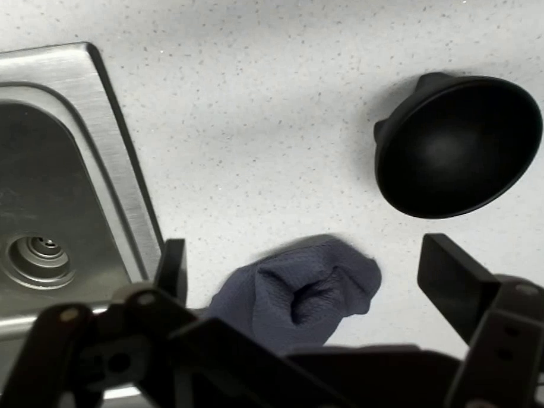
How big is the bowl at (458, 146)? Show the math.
Real size ≈ 12.6 cm
Edges: (376, 145), (540, 145)
Size in the image = 540 − 376 = 164 px
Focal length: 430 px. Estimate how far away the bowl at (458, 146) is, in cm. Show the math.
Depth = focal length × real size / size in the image = 430 × 12.6 / 164 = 33.0 cm
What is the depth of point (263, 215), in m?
0.438
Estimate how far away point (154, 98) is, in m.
0.361
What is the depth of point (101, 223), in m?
0.600
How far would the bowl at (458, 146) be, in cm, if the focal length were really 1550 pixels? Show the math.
Depth = focal length × real size / size in the image = 1550 × 12.6 / 164 = 119.1 cm
